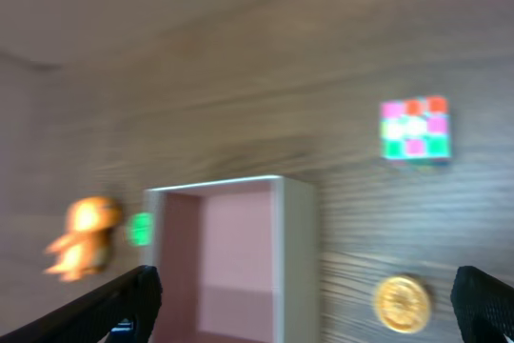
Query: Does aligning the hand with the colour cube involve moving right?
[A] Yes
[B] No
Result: A
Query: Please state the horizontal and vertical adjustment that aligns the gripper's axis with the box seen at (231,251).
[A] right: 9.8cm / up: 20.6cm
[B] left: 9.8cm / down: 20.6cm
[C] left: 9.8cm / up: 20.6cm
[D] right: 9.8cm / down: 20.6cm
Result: B
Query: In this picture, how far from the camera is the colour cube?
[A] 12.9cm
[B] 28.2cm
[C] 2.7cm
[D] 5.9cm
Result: B
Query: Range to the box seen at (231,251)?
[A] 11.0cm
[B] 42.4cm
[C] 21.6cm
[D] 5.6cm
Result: B
